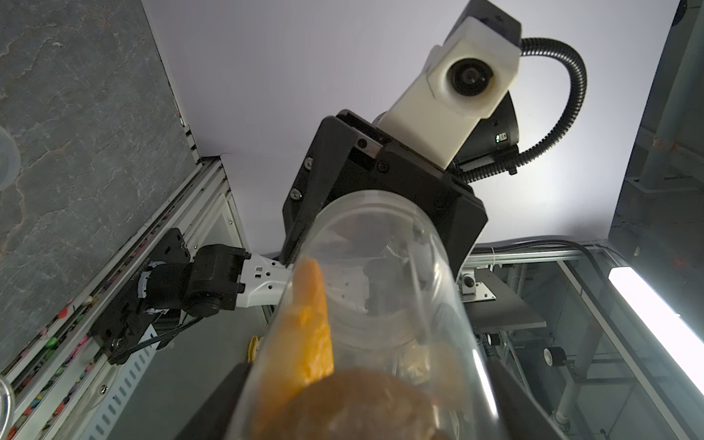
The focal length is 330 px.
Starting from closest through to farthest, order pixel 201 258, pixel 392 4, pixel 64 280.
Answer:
pixel 64 280
pixel 201 258
pixel 392 4

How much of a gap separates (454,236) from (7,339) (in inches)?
16.10

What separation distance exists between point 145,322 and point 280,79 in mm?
444

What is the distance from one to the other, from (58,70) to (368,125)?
1.314 feet

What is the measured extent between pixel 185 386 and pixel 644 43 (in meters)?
1.005

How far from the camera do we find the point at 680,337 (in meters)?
0.572

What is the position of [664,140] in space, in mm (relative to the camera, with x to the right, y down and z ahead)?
(1730, -417, 1752)

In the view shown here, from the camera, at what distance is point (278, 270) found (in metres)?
0.480

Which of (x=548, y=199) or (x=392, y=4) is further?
(x=548, y=199)

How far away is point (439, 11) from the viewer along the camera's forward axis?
0.555 meters

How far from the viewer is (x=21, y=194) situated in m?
0.326

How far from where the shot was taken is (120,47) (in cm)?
44.9

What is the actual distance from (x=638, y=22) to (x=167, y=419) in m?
1.018

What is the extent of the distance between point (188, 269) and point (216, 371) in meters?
0.317

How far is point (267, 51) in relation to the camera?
1.952 ft

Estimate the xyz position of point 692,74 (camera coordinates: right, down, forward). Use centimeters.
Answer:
(171.1, -68.8, 156.5)

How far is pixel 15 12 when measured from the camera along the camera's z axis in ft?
1.039

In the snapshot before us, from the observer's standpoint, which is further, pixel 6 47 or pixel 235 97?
pixel 235 97

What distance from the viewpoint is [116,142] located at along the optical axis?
1.449ft

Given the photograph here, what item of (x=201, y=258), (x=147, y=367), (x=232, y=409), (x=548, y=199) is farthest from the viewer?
(x=548, y=199)

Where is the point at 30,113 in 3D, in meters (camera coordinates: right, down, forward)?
(-0.325, -0.102, 0.332)

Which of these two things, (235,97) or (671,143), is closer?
(235,97)

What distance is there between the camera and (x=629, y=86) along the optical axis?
2.015 ft
